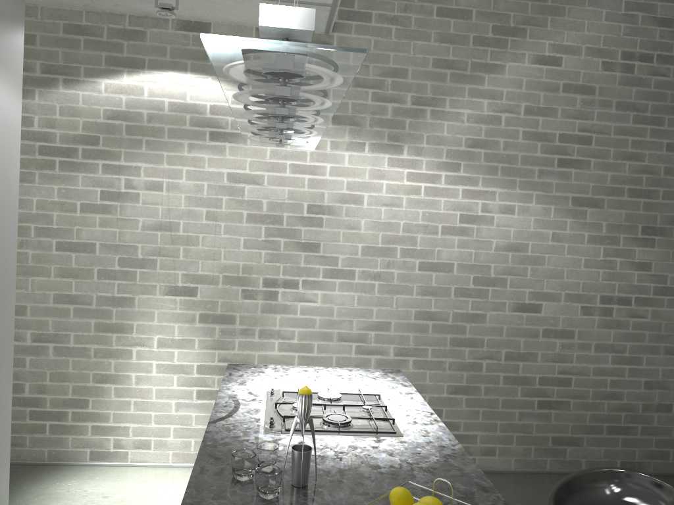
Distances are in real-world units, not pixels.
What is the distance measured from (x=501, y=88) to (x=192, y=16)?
83.9 inches

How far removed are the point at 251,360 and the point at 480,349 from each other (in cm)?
162

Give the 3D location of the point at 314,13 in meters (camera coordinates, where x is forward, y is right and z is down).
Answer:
(1.05, -0.04, -0.43)

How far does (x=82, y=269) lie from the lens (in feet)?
12.6

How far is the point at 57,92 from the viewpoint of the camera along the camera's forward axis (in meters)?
3.77

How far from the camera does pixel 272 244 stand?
3.97 meters

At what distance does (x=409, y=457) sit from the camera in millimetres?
1919

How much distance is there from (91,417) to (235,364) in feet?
5.12

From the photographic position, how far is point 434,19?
3.99 m

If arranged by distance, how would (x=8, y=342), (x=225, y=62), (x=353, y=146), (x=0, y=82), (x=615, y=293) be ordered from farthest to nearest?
(x=615, y=293)
(x=353, y=146)
(x=8, y=342)
(x=0, y=82)
(x=225, y=62)

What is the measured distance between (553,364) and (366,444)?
2.66 metres

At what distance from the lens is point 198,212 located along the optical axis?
12.8 ft

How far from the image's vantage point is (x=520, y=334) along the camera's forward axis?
4.19m

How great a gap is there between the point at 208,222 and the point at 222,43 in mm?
2976

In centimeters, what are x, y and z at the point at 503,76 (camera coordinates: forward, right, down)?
(406, 116, -123)

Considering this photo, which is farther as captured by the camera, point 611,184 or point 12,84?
point 611,184

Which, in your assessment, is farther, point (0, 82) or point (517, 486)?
point (517, 486)

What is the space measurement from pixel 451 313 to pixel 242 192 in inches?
66.4

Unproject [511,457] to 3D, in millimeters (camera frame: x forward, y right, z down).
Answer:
(4240, 1264, 1489)

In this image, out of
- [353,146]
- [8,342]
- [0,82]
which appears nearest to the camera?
[0,82]

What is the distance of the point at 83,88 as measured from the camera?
3785mm

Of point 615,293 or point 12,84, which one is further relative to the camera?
point 615,293

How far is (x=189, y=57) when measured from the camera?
3840mm
